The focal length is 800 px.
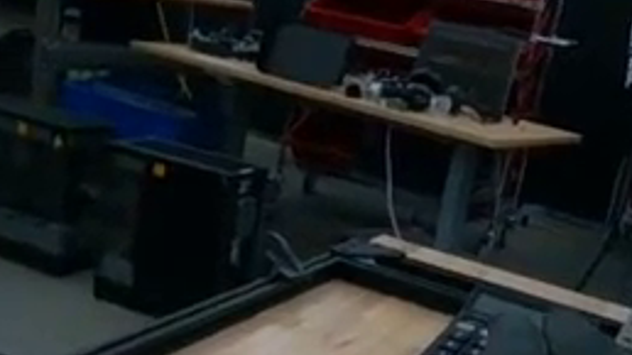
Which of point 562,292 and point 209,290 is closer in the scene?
point 562,292

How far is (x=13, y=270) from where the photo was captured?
2.975 m

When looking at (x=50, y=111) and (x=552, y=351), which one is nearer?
(x=552, y=351)

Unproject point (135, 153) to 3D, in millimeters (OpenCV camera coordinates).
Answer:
(-575, -76, 2757)

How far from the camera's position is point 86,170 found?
2.990 metres

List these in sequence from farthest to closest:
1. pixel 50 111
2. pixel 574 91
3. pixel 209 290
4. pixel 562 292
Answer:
pixel 574 91 > pixel 50 111 > pixel 209 290 > pixel 562 292

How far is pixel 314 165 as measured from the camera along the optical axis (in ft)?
11.989

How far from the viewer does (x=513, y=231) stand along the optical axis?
3.597m

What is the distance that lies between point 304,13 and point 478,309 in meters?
3.195

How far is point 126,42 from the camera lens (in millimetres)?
3947

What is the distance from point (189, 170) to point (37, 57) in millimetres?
1461

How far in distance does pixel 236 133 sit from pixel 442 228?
3.589 feet

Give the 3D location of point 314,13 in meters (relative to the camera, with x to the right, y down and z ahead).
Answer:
(0.011, -0.755, 3.760)

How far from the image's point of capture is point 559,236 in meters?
3.620

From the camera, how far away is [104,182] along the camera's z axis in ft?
9.713

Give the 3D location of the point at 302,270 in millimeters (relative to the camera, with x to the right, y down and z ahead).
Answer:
(-10, 88, 758)

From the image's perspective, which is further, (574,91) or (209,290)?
(574,91)

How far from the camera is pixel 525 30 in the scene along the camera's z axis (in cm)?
346.2

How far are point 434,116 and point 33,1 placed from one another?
82.29 inches

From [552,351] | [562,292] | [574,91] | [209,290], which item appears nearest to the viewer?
[552,351]

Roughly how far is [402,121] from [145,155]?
84.6cm

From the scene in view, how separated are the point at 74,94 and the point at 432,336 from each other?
3.246m

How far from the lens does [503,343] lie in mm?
91
